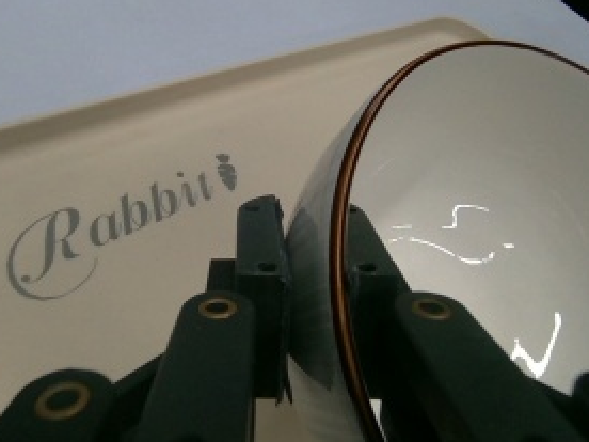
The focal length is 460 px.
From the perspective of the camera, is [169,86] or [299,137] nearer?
[169,86]

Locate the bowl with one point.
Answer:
(532, 218)

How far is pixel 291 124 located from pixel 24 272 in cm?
14.3

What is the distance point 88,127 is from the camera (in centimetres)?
18.6

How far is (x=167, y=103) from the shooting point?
20.9cm

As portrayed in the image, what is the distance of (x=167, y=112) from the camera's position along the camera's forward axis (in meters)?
0.210

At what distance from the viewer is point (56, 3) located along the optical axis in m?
0.224

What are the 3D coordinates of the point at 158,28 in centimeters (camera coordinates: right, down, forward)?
(-7.4, -10.4, 24.3)

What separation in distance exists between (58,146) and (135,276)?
65mm

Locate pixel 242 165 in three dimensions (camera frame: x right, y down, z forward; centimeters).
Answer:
(-2.4, -2.5, 21.1)

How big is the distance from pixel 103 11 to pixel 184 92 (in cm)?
7.4

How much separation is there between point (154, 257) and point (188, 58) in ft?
0.397

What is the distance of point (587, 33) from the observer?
1.499ft

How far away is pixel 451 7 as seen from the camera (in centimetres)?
38.6

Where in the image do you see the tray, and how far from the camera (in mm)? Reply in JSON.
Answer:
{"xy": [13, 178], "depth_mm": 165}

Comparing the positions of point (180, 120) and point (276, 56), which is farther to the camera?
point (276, 56)

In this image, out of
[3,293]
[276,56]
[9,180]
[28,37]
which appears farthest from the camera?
[276,56]

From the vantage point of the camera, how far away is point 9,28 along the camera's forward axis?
204 mm

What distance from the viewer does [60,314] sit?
14.7 cm
